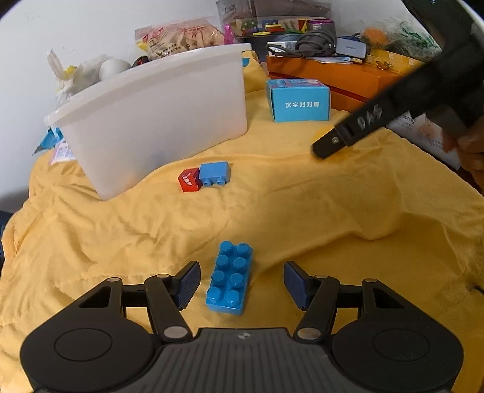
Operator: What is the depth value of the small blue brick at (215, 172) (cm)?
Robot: 23.4 centimetres
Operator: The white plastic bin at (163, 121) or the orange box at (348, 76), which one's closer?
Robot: the white plastic bin
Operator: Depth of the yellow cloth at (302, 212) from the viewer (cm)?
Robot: 19.4 centimetres
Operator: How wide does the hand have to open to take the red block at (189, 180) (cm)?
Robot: 2.3 centimetres
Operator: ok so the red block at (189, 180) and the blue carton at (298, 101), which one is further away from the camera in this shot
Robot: the blue carton
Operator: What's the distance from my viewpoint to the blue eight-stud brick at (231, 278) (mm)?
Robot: 139 millimetres
